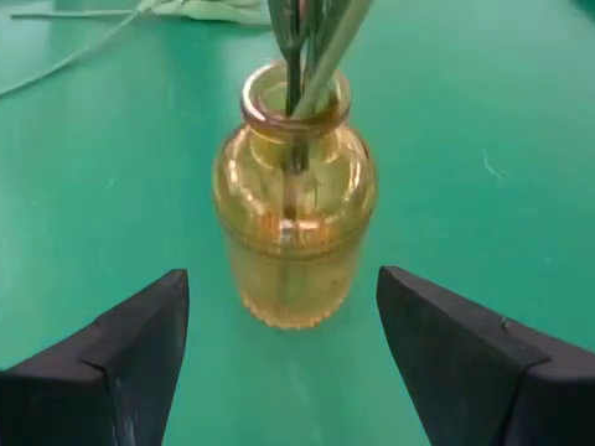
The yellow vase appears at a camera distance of 13.6 cm.
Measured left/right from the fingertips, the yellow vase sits 0.8 cm right.
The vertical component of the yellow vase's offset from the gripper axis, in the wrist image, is 2.5 cm up.
